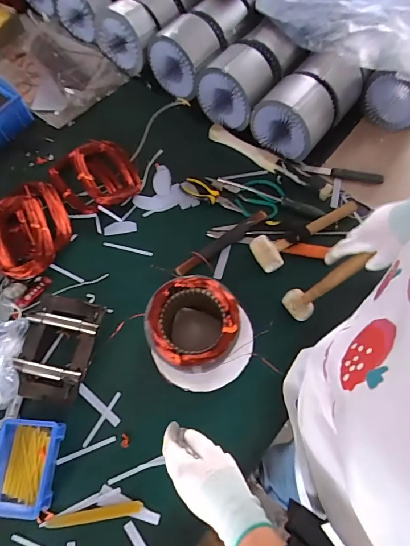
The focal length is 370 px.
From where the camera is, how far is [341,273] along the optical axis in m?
0.612

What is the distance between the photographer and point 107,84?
3.280ft

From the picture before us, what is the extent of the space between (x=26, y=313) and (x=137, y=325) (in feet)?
0.741

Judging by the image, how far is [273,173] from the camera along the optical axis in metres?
0.882

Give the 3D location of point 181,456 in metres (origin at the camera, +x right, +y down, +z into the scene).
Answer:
(-0.029, 0.228, 0.452)

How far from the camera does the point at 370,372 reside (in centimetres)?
25.7

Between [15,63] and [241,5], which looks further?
[15,63]

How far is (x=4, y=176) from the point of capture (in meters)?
0.895

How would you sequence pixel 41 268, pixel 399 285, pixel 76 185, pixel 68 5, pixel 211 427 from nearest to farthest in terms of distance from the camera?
1. pixel 399 285
2. pixel 211 427
3. pixel 41 268
4. pixel 76 185
5. pixel 68 5

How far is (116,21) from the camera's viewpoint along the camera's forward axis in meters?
0.918

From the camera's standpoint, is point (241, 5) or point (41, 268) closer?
point (41, 268)

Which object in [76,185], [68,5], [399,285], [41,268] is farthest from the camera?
[68,5]

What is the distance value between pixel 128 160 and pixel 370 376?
0.791m

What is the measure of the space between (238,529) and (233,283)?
1.587 ft

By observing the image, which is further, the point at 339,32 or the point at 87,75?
the point at 87,75

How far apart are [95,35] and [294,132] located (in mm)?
639

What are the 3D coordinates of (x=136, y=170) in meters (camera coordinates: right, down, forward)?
(-0.169, -0.253, 0.919)

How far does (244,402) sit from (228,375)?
0.058m

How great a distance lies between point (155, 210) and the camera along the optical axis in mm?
854

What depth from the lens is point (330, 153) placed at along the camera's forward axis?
0.917 m

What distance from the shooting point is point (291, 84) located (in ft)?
2.579

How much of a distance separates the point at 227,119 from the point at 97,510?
86.2 centimetres

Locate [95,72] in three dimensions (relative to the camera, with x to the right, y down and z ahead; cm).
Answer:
(-29.6, -54.5, 102.0)
